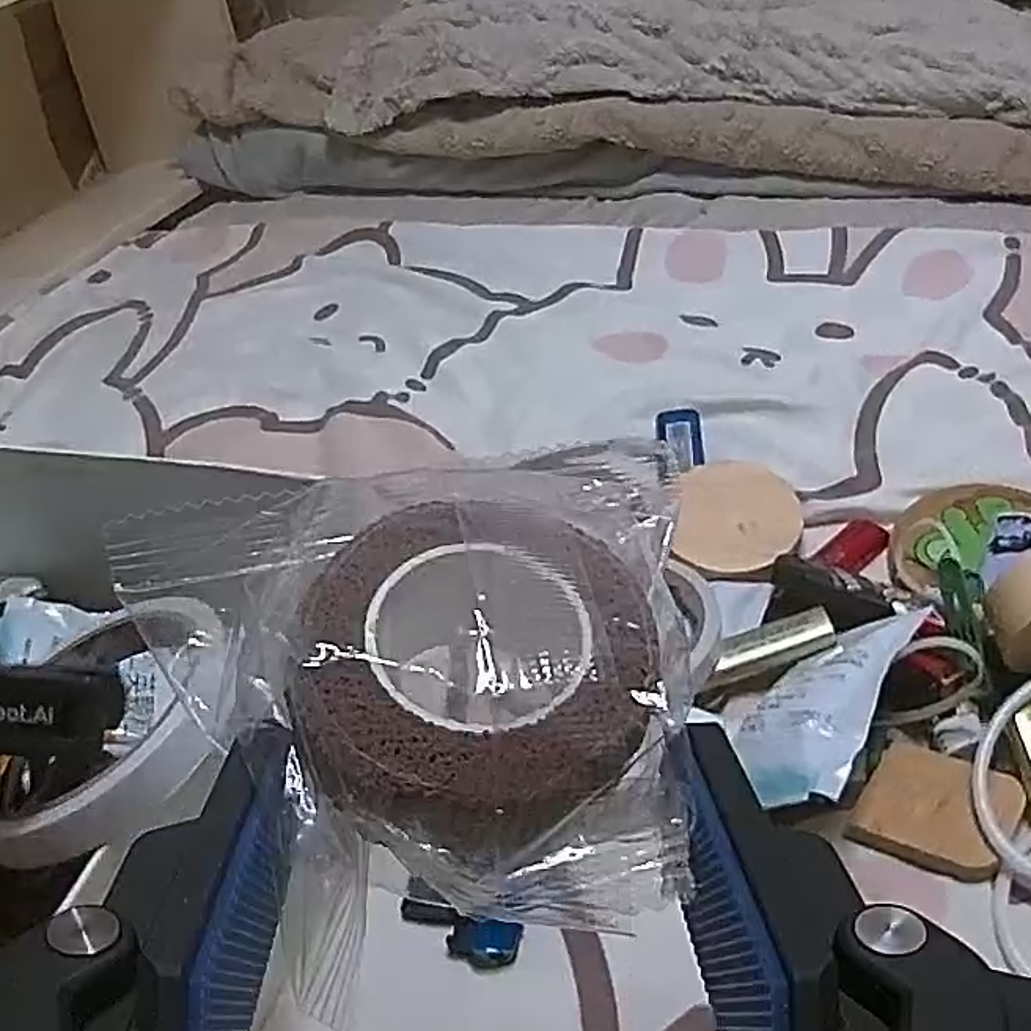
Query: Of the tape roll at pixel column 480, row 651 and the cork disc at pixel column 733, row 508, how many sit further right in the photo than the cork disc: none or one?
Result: none
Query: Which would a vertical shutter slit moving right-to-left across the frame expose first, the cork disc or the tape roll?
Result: the cork disc
